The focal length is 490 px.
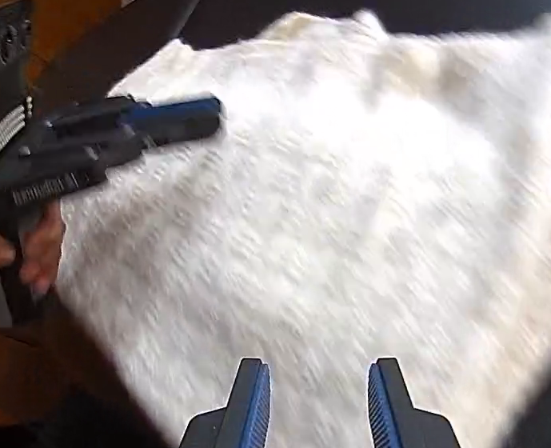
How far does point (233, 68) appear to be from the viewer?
35.3 cm

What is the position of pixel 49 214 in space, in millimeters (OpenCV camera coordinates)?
(-137, -7, 277)

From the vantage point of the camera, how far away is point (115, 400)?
35.2 centimetres

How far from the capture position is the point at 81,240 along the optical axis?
12.86 inches

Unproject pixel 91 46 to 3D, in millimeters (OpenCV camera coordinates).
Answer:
(-379, -362, 912)

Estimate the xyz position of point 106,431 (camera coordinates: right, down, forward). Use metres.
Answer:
(-0.135, 0.161, 0.348)

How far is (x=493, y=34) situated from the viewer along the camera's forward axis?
264 mm

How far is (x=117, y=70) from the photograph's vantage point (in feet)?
2.273

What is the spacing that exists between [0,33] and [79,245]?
0.529 ft

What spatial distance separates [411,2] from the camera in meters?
0.325

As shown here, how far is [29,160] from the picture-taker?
22.9 centimetres

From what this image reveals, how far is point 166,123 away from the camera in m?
0.255

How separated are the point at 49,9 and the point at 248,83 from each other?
1329mm

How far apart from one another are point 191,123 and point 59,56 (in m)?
1.064

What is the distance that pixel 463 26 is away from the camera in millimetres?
283

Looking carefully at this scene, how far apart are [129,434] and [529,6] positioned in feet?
1.305

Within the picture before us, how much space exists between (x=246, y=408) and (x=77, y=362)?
14.16 inches
